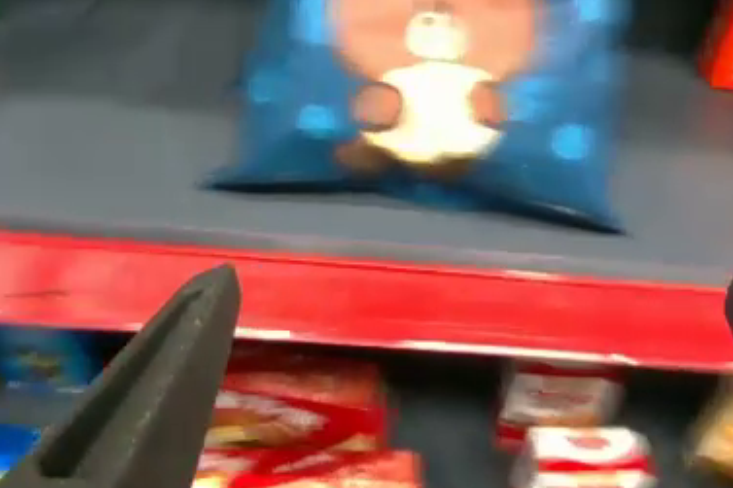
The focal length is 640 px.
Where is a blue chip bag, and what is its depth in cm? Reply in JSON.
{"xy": [430, 82], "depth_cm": 25.9}
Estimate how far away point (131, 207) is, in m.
0.290
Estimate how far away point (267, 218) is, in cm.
29.2
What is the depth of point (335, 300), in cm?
28.9
